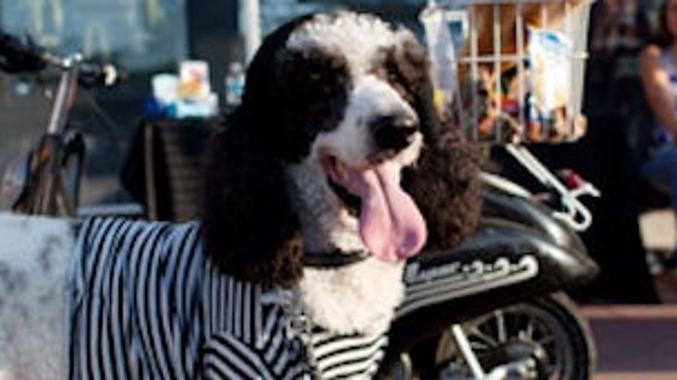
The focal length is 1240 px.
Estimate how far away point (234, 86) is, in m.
7.656
